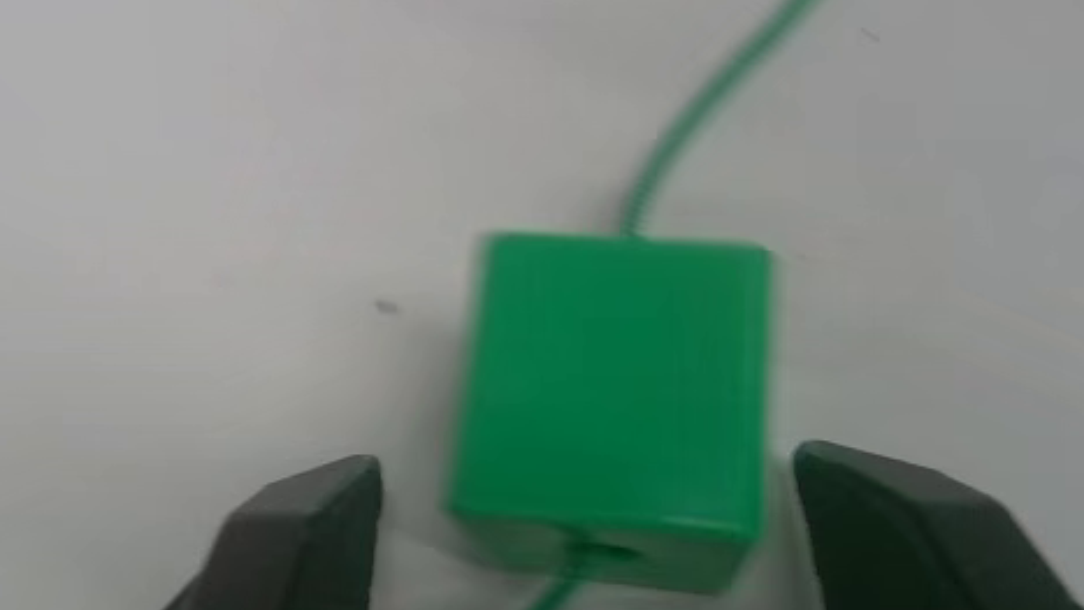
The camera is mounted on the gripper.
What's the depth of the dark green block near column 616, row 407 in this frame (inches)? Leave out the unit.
3.3
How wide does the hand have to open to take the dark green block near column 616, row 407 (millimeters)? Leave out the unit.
28
